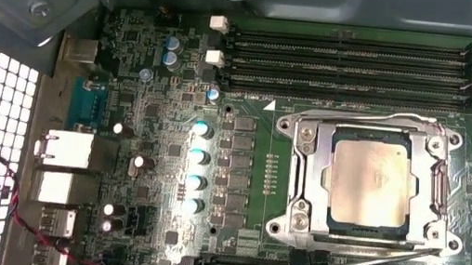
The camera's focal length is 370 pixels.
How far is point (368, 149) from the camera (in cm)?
19.4
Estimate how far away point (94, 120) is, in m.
0.20
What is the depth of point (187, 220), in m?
0.20
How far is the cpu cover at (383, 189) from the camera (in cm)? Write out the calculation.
Physical size ≈ 8.5 cm
Edges: (288, 186), (449, 192)
Size in the image = sqrt((449 - 288)^2 + (192 - 186)^2) = 161 px
Depth = focal length * physical size / size in the image = 370 * 8.5 / 161 = 19.5 cm
